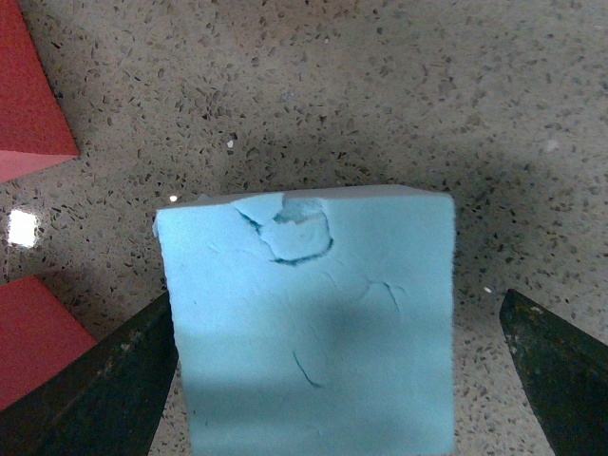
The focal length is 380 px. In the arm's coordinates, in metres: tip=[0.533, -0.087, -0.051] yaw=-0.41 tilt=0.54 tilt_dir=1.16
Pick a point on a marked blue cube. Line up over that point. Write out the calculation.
Marked blue cube: at (311, 294)
Spot straight below the gripper: (341, 302)
Offset right in the picture ≈ -0.010 m
Offset up in the picture ≈ 0.005 m
Picture right, in the arm's axes = (cos(yaw), sin(yaw)) = (cos(-0.41), sin(-0.41)) = (0.917, -0.399)
Picture up, in the arm's axes = (-sin(yaw), cos(yaw)) = (0.399, 0.917)
Move = offset right × picture right + offset up × picture up = -0.010 × (0.917, -0.399) + 0.005 × (0.399, 0.917) = (-0.007, 0.009) m
New position = tip + move = (0.533, -0.087) + (-0.007, 0.009) = (0.526, -0.078) m
Distance to move = √((-0.007)² + 0.009²) = 0.011 m
Already lined up (within 0.02 m)? 0.011 < 0.02, so yes
